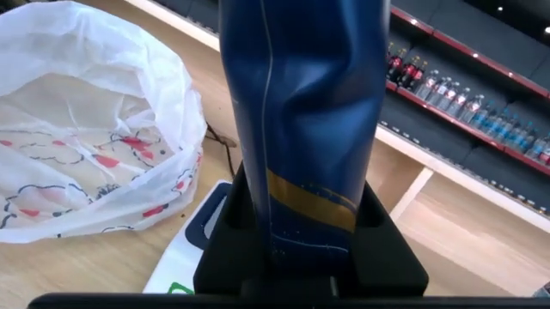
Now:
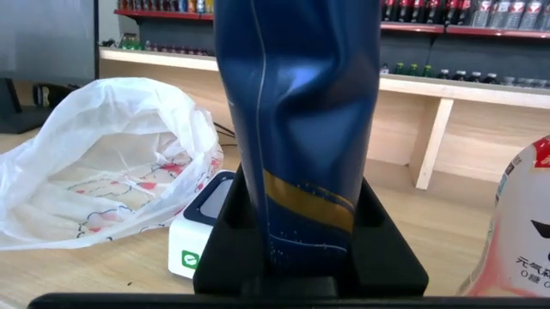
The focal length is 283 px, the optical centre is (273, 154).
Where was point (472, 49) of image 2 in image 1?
[410, 113]
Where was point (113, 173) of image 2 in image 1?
[57, 129]
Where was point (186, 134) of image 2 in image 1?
[167, 111]
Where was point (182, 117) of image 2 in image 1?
[170, 90]
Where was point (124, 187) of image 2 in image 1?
[73, 154]
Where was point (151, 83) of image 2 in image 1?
[145, 36]
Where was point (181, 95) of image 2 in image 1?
[180, 67]
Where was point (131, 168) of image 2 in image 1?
[81, 128]
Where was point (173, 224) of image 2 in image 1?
[175, 248]
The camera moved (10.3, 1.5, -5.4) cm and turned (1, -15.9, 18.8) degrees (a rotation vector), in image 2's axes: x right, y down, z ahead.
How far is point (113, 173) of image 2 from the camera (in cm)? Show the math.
Match in image 1: (57, 129)
Lens distortion: small
Without the rotation = (57, 129) rotated by (-1, 15.9, -18.8) degrees = (164, 186)
Disparity in x = 164 - 113 = 51 px
Pixels from centre = 164 - 273 = -109 px
Depth = (focal length × move right - pixels from centre × move ahead) / disparity = (283 × 10.3 - (-109) × (-5.4)) / 51 = (2914.9 - 588.6) / 51 = 2326.3 / 51 = 45.6 cm
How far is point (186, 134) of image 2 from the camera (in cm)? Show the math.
Match in image 1: (167, 111)
Lens distortion: small
Without the rotation = (167, 111) rotated by (-1, 15.9, -18.8) degrees = (242, 140)
Disparity in x = 242 - 186 = 56 px
Pixels from centre = 242 - 273 = -31 px
Depth = (focal length × move right - pixels from centre × move ahead) / disparity = (283 × 10.3 - (-31) × (-5.4)) / 56 = (2914.9 - 167.4) / 56 = 2747.5 / 56 = 49.1 cm
